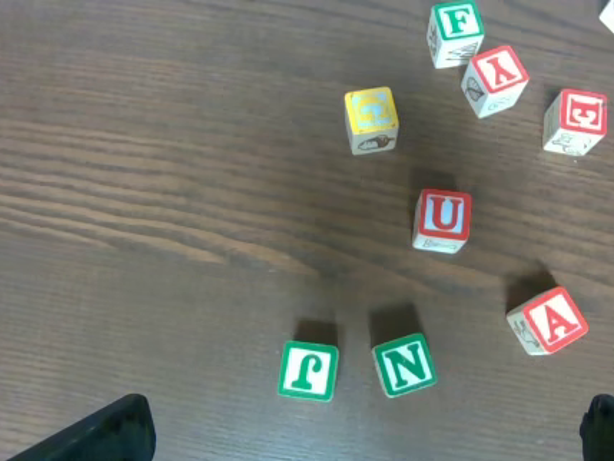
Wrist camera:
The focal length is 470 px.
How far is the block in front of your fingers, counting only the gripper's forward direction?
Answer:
Along where the gripper points, the separation between its tips and the block is 0.153m.
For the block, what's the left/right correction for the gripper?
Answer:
I need to move sideways to line up with the block, and the move is 0.105m to the right.
